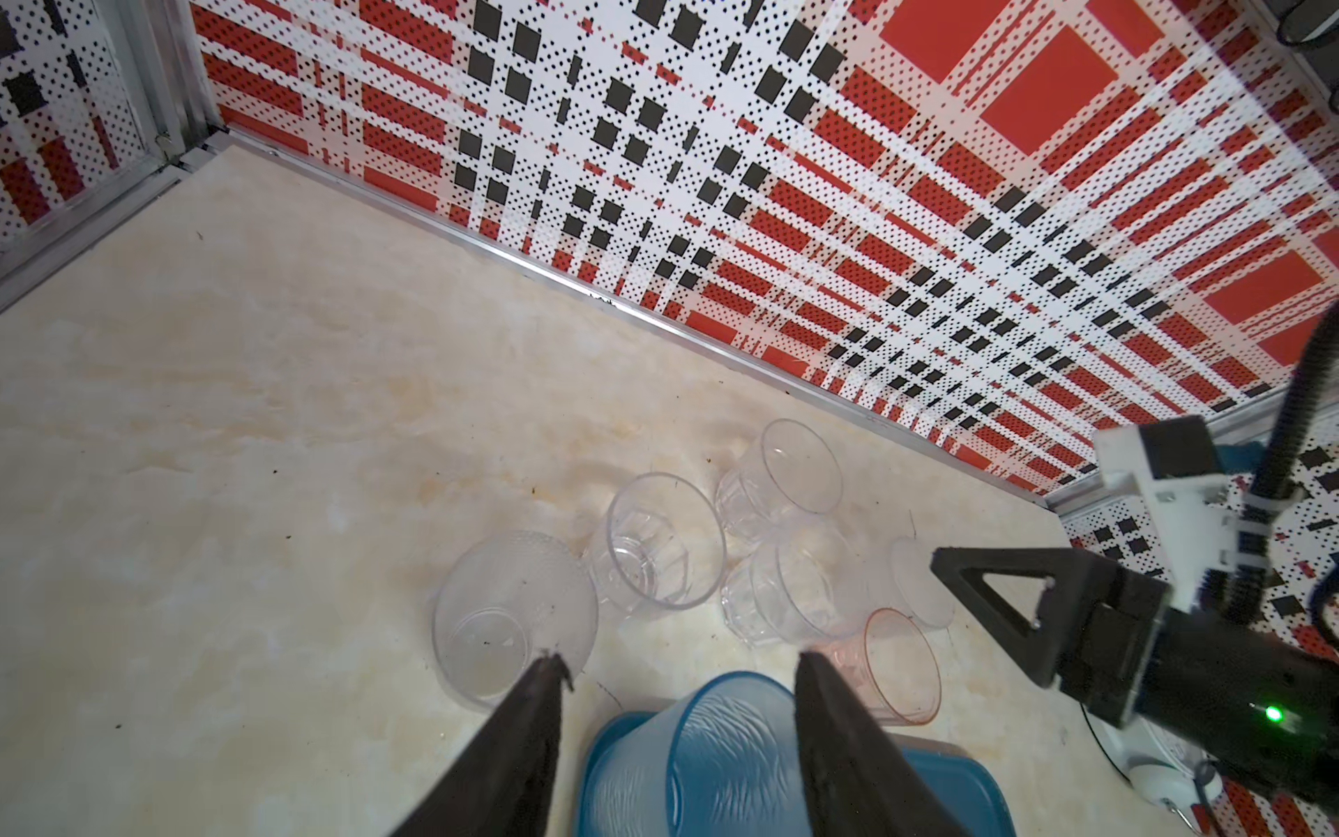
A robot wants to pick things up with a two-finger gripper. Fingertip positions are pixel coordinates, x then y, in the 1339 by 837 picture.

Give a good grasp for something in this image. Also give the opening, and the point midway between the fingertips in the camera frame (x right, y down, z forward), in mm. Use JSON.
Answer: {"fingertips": [[446, 566], [577, 684]], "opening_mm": 90, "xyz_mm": [-87, 105, 248]}

